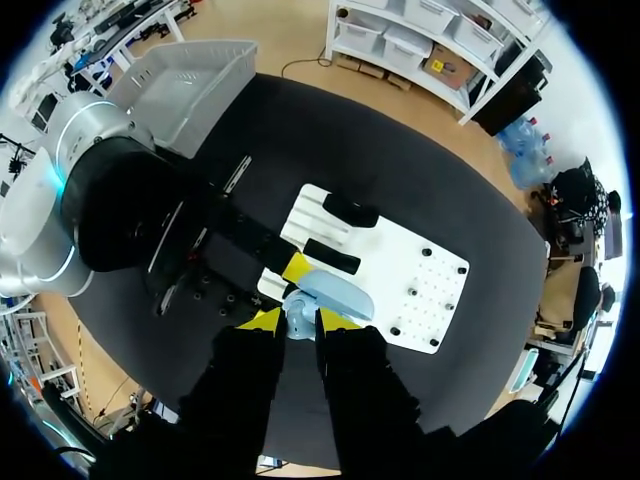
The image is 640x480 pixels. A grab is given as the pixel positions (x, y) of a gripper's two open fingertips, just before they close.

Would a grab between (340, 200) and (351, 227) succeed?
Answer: No

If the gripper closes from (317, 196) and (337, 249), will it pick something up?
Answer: No

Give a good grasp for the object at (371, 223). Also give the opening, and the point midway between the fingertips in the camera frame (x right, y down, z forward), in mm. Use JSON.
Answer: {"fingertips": [[340, 231], [353, 198]], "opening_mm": 48, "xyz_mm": [51, -24, 269]}

